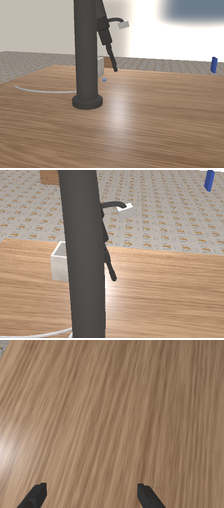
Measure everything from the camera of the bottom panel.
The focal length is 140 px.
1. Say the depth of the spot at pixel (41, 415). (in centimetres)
The spot at pixel (41, 415) sits about 21.2 centimetres away.
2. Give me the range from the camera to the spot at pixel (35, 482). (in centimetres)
Somewhere near 19.1 centimetres.
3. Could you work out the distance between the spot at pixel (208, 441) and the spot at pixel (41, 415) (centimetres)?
25.3 centimetres
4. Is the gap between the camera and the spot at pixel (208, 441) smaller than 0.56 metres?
yes
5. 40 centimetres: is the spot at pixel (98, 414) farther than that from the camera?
no
